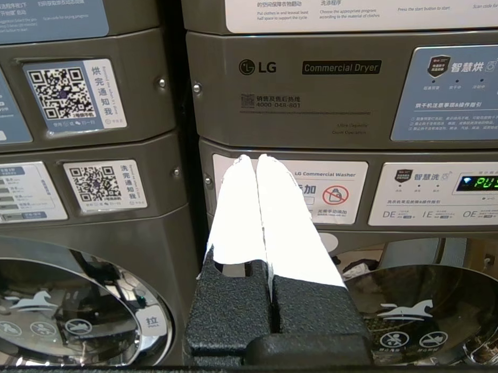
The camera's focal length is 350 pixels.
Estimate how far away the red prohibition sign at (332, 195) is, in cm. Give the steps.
Physical span ~ 3.5 cm
Opposite edges: (322, 195), (348, 195)
Apparent span = 348 - 322 = 26 px
Depth = focal length * physical span / apparent span = 350 * 3.5 / 26 = 47.1 cm
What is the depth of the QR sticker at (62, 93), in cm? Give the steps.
Physical span ~ 6.3 cm
Opposite edges: (36, 95), (89, 92)
Apparent span = sqrt((89 - 36)**2 + (95 - 92)**2) = 53 px
Depth = focal length * physical span / apparent span = 350 * 6.3 / 53 = 41.6 cm
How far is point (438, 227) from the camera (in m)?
0.496
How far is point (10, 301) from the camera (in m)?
0.694
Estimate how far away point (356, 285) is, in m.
0.598
